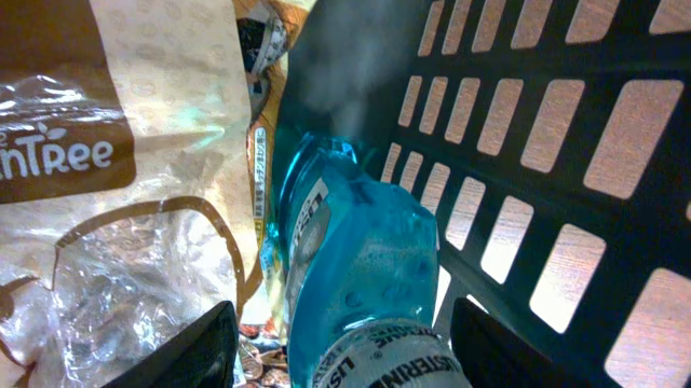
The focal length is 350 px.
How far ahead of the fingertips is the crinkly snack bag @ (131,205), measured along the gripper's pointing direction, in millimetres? 50 millimetres more.
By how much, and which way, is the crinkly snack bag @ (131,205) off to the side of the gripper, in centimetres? 8 centimetres to the left or so.
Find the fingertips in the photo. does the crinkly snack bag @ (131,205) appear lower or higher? In the photo, the crinkly snack bag @ (131,205) appears higher than the fingertips.
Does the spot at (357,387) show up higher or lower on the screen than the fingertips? The spot at (357,387) is lower in the image.
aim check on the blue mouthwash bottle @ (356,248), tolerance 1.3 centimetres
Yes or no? no
